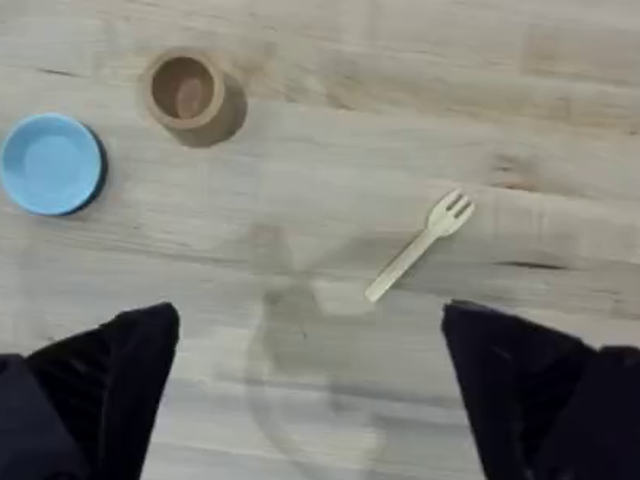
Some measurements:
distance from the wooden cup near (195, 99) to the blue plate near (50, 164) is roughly 12.8 centimetres
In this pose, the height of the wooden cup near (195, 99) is 5.7 centimetres.
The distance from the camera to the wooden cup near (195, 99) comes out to 43.4 centimetres.
